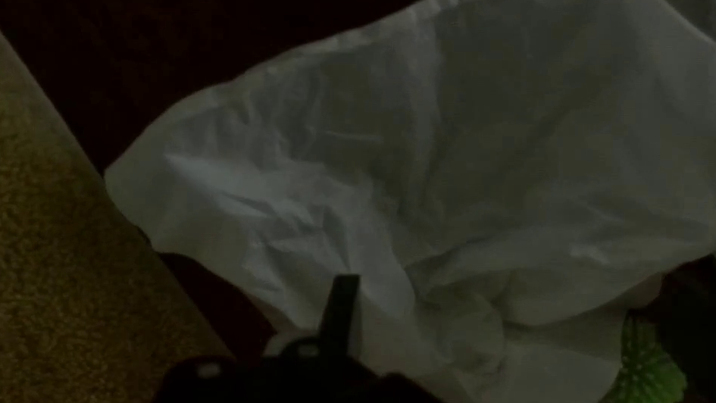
Give me the direct distance from the spot at column 376, row 87 to the white crumpled sheet at column 481, row 162. around 1.6 in
Range to the spot at column 567, row 299? around 6.9 in
Which has the lower depth value, the spot at column 171, row 200 or the spot at column 163, row 303? the spot at column 171, row 200
What is the distance between the spot at column 166, row 338 and the spot at column 163, row 303, measured point to point? around 0.5 in
Let me know the depth of the white crumpled sheet at column 481, row 162. around 6.7 in
Tell me the distance between the spot at column 422, row 312 and the spot at column 713, row 20. around 5.1 in
What's the distance from my viewpoint to the spot at column 166, row 338? around 7.2 in
